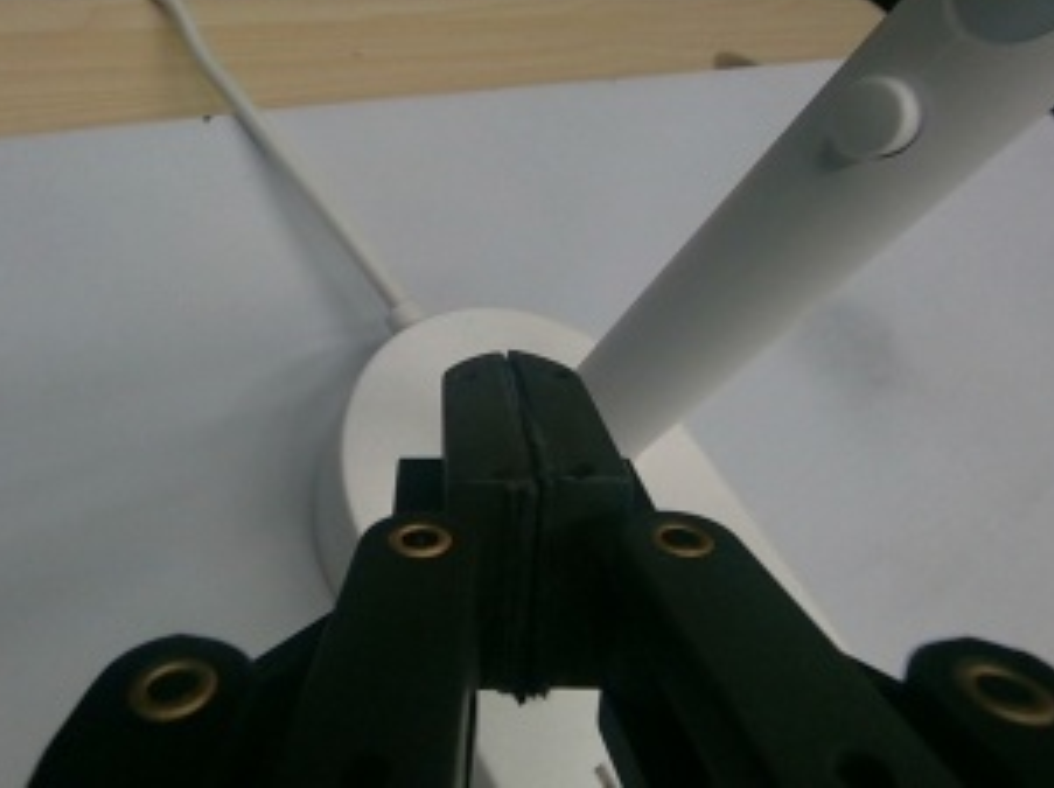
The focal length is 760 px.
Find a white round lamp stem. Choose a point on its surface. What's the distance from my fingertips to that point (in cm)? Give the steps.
Where the fingertips would meet: at (503, 411), depth ~ 11.2 cm
White round lamp stem: at (1020, 15), depth ~ 7.9 cm
Forward = object depth - fingertip depth = 7.9 - 11.2 = -3.3 cm
Right of the fingertips ~ 5.1 cm
Down from the fingertips ~ -4.4 cm
Straight-line distance = sqrt(forward**2 + right**2 + down**2) = sqrt((-3.3)**2 + 5.1**2 + (-4.4)**2) = 7.5 cm
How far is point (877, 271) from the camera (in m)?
0.345
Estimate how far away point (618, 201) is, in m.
0.306
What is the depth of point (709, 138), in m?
0.359
